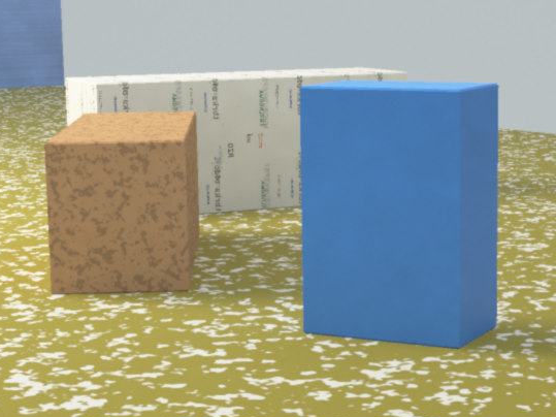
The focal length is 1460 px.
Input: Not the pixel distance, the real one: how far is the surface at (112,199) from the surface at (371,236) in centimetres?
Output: 14.6
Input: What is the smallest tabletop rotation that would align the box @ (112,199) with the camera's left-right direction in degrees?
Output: 89
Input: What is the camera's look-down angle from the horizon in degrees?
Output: 8
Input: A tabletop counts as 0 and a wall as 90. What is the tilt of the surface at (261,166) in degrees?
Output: 90
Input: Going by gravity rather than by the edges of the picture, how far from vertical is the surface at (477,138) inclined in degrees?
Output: 0
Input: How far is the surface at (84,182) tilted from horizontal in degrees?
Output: 90
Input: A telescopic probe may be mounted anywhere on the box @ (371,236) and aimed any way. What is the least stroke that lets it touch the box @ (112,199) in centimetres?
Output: 8.5
